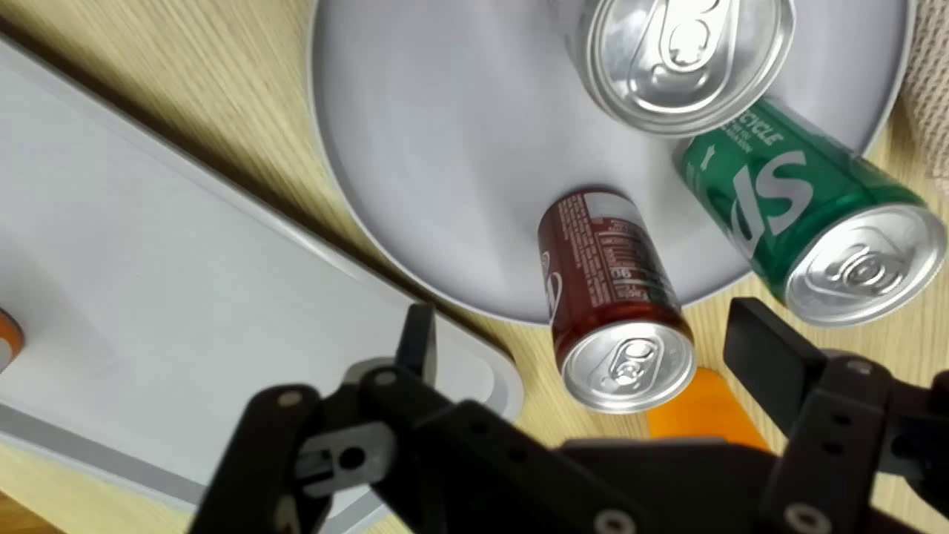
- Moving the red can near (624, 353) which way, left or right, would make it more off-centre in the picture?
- right
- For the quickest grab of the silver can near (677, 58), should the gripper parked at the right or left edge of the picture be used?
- right
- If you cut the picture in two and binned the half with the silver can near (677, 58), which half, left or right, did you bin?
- right
